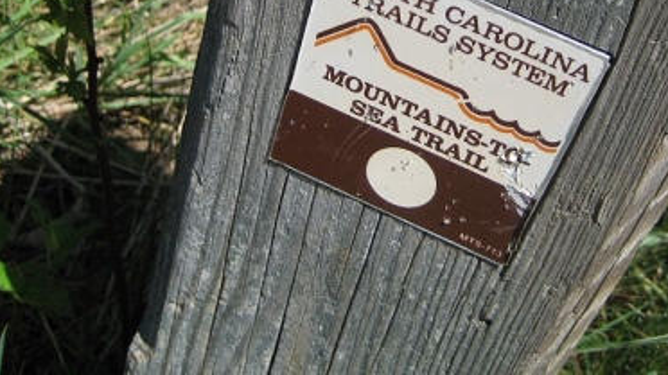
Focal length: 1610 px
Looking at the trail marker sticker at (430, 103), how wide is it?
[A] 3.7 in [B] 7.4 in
A

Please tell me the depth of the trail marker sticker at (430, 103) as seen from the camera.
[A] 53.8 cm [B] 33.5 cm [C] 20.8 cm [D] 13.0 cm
A

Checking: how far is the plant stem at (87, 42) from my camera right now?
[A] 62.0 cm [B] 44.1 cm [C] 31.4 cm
A

